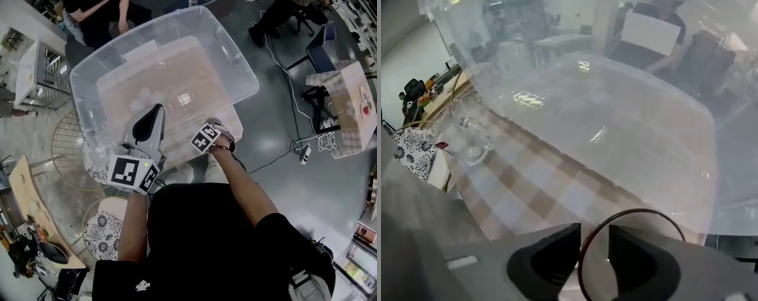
Say the depth of the bin at (x=654, y=125). [inches]
=> ~8.7 inches
Say the depth of the checked cloth at (x=536, y=182). [inches]
=> ~7.2 inches
distance from camera to point (x=489, y=103) (inches)?
=> ~12.4 inches
Please report the distance between the lens and point (x=529, y=179). [inches]
=> ~7.4 inches
Check whether the distance from the camera to point (x=603, y=105) is below 20 inches. Answer yes or no.
=> yes
Depth estimate for point (x=666, y=134), please. [inches]
=> ~8.2 inches
Let me know the depth of point (x=583, y=195). [inches]
=> ~6.5 inches
